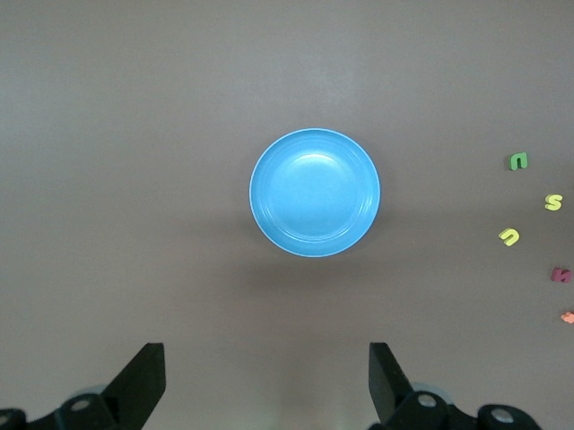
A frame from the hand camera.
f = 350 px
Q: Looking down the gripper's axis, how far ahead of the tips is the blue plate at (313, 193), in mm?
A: Something like 389 millimeters.
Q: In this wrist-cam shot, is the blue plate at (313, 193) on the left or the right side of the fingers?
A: Right, I think.
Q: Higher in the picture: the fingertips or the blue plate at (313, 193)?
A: The blue plate at (313, 193) is higher in the picture.
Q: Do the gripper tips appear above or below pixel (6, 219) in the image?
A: In the image, the gripper tips are below pixel (6, 219).
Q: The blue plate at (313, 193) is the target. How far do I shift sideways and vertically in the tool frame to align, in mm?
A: Go 47 millimeters right and 68 millimeters up.
